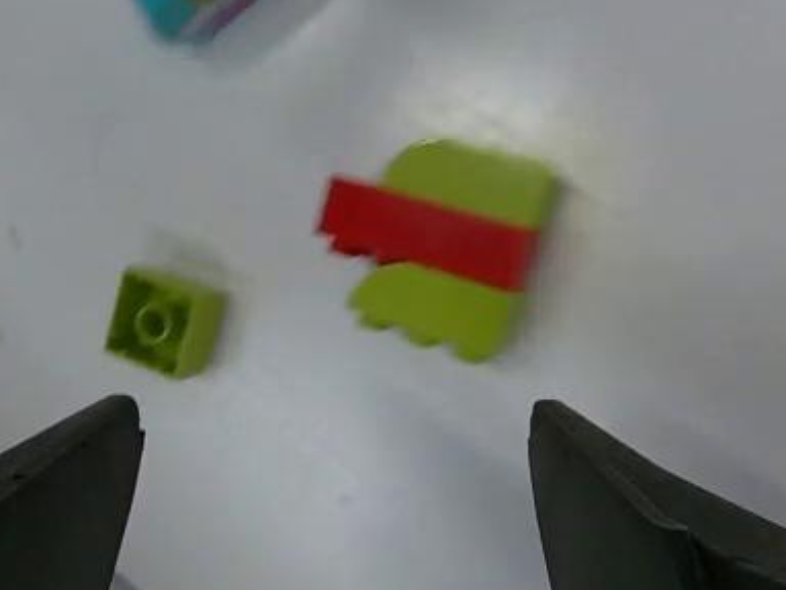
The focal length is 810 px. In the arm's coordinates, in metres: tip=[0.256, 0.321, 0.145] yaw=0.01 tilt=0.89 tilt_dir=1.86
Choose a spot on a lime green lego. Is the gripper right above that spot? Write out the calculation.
Lime green lego: at (164, 328)
Where the gripper would land: (470, 361)
Gap right in the image ≈ -0.106 m
Gap up in the image ≈ 0.010 m
Image right, in the arm's axes = (cos(yaw), sin(yaw)) = (cos(0.01), sin(0.01)) = (1.000, 0.010)
Image up, in the arm's axes = (-sin(yaw), cos(yaw)) = (-0.010, 1.000)
Move = gap right × image right + gap up × image up = -0.106 × (1.000, 0.010) + 0.010 × (-0.010, 1.000) = (-0.106, 0.009) m
New position = tip + move = (0.256, 0.321) + (-0.106, 0.009) = (0.150, 0.330) m
Distance to move = √((-0.106)² + 0.009²) = 0.106 m
Lined up (within 0.02 m)? 0.106 ≥ 0.02, so no
